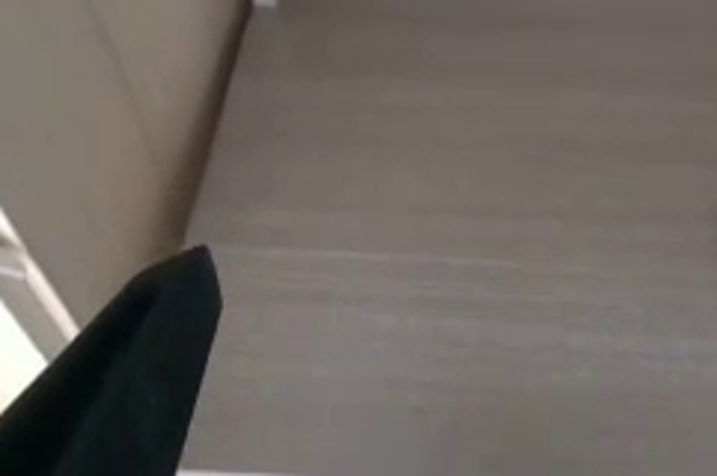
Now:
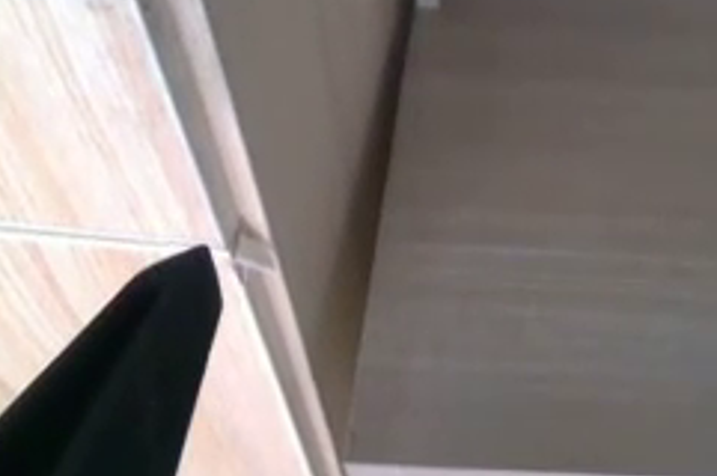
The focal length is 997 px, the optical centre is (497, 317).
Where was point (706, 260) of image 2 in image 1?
[515, 261]
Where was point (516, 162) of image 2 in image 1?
[334, 162]
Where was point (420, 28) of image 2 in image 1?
[254, 28]
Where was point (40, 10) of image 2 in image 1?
out of view
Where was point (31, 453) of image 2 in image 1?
on the gripper
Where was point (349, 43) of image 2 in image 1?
[145, 43]
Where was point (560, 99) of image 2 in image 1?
[389, 98]
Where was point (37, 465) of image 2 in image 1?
on the gripper
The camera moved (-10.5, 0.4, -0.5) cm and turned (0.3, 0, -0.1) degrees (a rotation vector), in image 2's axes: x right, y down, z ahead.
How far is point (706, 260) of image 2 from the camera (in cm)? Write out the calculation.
In image 1: (515, 261)
Lens distortion: small
Without the rotation = (515, 261) rotated by (-0.3, 0, 0.1) degrees = (515, 266)
Shift in x = 515 − 706 = -191 px
Pixels from centre = 515 − 497 = 18 px
Depth = (focal length × move right − pixels from centre × move ahead) ÷ shift = (997 × (-10.5) − 18 × (-0.5)) ÷ (-191) = (-10468.5 − (-9)) ÷ (-191) = -10459.5 ÷ (-191) = 54.8 cm
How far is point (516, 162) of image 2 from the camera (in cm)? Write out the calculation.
In image 1: (334, 162)
Lens distortion: small
Without the rotation = (334, 162) rotated by (-0.3, 0, 0.1) degrees = (334, 167)
Shift in x = 334 − 516 = -182 px
Pixels from centre = 334 − 497 = -163 px
Depth = (focal length × move right − pixels from centre × move ahead) ÷ shift = (997 × (-10.5) − (-163) × (-0.5)) ÷ (-182) = (-10468.5 − 81.5) ÷ (-182) = -10550 ÷ (-182) = 58.0 cm
